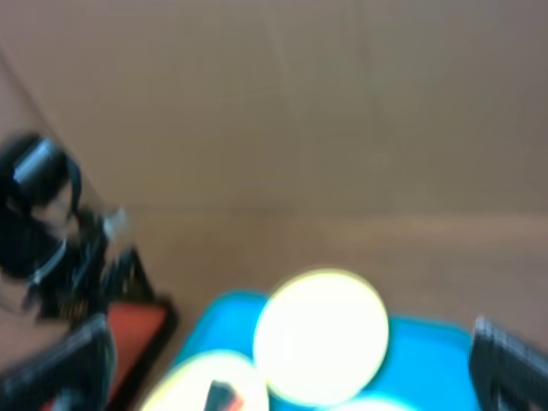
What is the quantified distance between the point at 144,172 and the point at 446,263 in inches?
27.97

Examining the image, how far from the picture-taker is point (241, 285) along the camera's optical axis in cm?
65.6

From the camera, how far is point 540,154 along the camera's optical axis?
0.52 m

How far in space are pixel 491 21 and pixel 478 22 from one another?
0.046ft

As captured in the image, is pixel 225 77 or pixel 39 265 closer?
pixel 39 265

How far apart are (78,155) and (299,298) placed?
0.75 m

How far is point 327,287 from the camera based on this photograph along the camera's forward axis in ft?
1.81

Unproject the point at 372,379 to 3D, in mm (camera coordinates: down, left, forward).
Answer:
(213, -121, 447)

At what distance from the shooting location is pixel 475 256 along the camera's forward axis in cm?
54.2

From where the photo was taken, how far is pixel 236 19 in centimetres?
58.6

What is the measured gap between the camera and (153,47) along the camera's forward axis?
68.3cm

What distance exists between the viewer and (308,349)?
1.662 feet

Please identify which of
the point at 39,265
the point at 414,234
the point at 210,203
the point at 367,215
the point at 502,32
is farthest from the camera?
the point at 210,203

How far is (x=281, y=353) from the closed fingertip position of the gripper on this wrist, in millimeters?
452

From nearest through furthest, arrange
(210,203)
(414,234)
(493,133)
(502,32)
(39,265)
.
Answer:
(39,265)
(502,32)
(493,133)
(414,234)
(210,203)

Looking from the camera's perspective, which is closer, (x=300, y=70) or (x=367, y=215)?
(x=300, y=70)

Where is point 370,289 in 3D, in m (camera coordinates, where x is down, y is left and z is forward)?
(0.116, -0.134, 0.508)

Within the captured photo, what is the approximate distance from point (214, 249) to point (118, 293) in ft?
1.25

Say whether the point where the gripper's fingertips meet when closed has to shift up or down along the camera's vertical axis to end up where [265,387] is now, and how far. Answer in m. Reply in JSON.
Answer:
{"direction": "down", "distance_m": 0.202}

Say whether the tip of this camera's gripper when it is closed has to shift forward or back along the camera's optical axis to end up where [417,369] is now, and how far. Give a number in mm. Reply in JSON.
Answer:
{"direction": "forward", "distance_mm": 344}

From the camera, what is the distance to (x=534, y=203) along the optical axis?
0.56m

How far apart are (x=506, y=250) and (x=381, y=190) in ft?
0.73

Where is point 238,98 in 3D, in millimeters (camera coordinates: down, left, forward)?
(-195, 65, 678)

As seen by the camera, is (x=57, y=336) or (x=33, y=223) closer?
(x=33, y=223)

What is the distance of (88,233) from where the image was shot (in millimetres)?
426

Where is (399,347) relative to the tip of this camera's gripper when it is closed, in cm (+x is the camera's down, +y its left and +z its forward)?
(14.8, -15.7, 37.4)

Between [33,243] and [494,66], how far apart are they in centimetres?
58.2
